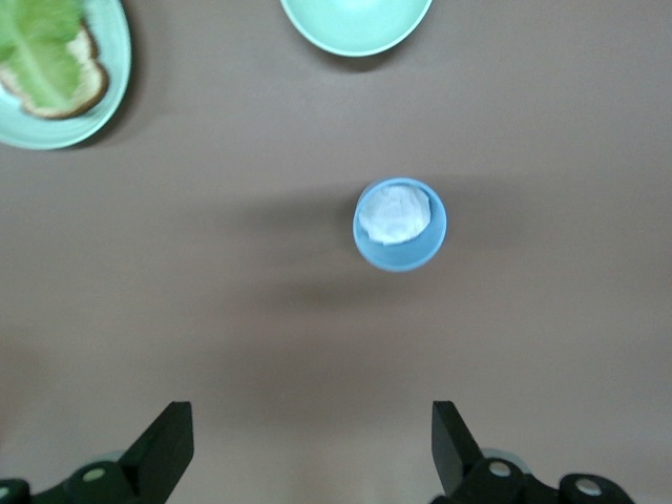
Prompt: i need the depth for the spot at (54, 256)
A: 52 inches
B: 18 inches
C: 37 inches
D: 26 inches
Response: B

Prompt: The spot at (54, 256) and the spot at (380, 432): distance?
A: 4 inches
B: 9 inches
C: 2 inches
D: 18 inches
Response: D

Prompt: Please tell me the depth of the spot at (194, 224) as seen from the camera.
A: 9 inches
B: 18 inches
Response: B

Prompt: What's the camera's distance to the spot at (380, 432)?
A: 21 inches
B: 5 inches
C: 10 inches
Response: A

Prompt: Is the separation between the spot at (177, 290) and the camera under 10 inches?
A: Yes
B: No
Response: B

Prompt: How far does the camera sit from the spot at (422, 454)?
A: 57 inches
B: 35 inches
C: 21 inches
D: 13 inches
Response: C

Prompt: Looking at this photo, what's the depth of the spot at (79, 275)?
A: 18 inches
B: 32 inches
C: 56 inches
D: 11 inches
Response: A

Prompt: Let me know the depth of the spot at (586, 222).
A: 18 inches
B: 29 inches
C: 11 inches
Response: A

